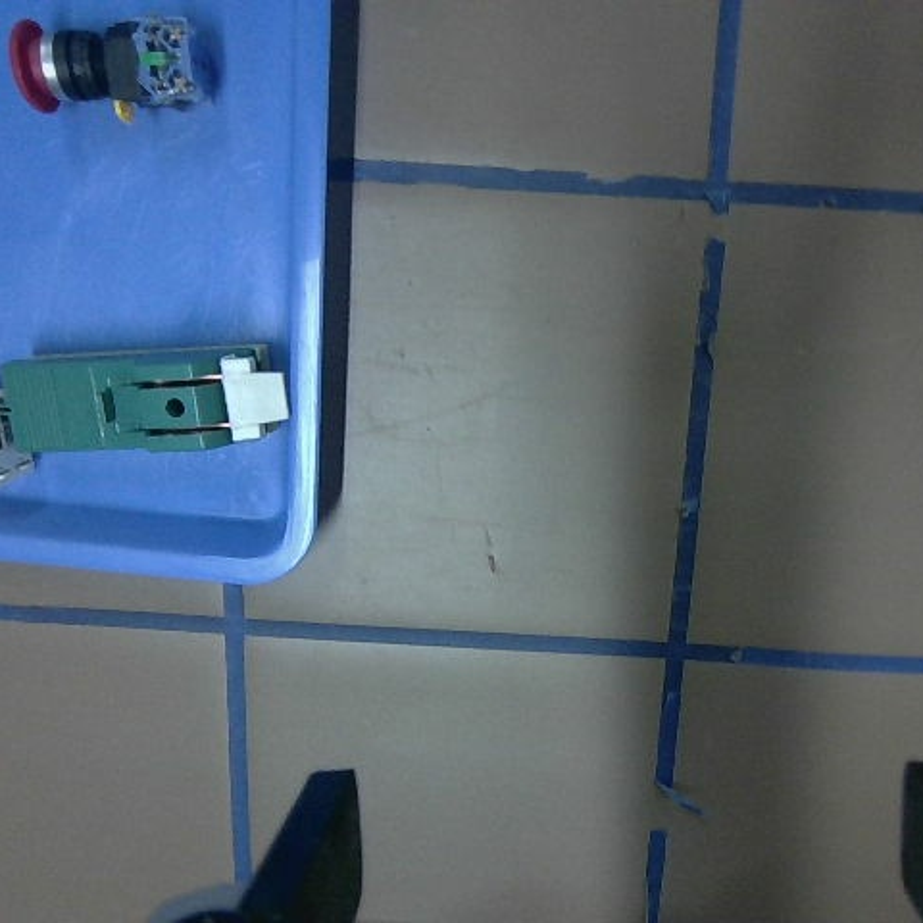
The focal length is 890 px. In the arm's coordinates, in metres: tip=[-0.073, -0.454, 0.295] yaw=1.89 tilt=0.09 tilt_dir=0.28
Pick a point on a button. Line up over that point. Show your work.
Button: pixel (112, 62)
Going straight down, the gripper lands at: (584, 456)
Offset right in the picture ≈ -0.203 m
Offset up in the picture ≈ 0.187 m
Picture right, in the arm's axes = (cos(yaw), sin(yaw)) = (cos(1.89), sin(1.89)) = (-0.314, 0.949)
Picture up, in the arm's axes = (-sin(yaw), cos(yaw)) = (-0.949, -0.314)
Move = offset right * picture right + offset up * picture up = -0.203 * (-0.314, 0.949) + 0.187 * (-0.949, -0.314) = (-0.114, -0.251) m
New position = tip + move = (-0.073, -0.454) + (-0.114, -0.251) = (-0.187, -0.705) m
Distance to move = sqrt((-0.114)^2 + (-0.251)^2) = 0.276 m
Lined up before the move (within 0.02 m)? 0.276 >= 0.02, so no
